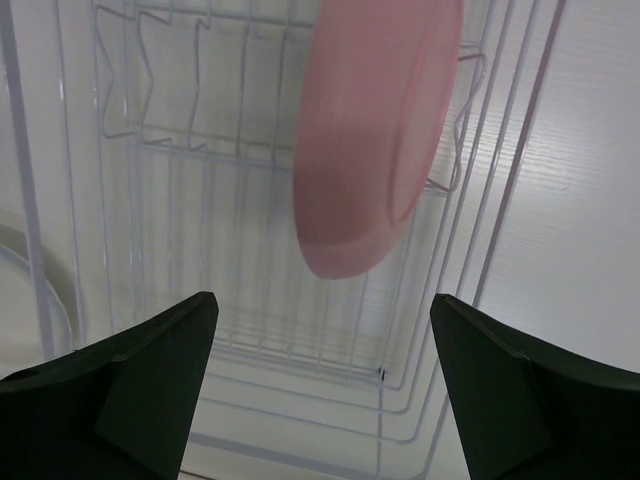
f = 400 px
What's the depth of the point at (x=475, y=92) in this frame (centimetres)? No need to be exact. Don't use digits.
thirty centimetres

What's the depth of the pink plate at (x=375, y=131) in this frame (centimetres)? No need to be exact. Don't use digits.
fifteen centimetres

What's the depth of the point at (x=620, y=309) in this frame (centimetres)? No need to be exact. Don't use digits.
thirty-four centimetres

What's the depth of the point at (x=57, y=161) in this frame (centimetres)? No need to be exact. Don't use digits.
thirty-seven centimetres

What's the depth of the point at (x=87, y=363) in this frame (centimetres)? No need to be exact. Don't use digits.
eight centimetres

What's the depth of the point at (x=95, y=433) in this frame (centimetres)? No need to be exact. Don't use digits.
seven centimetres

